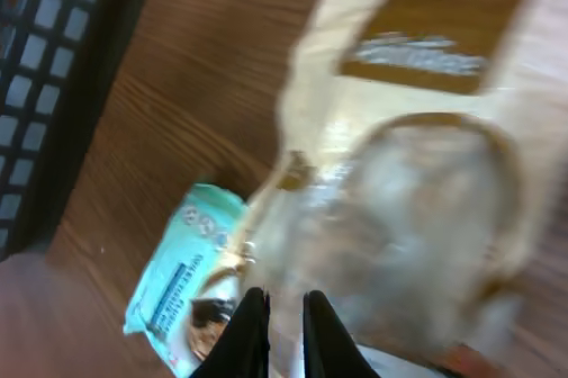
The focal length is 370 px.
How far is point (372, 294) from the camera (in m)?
0.14
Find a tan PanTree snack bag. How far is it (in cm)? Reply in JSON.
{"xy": [460, 78], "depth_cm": 13.3}
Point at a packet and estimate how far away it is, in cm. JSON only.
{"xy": [168, 295], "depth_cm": 22.3}
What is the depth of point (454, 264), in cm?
13.6
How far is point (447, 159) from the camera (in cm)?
13.7
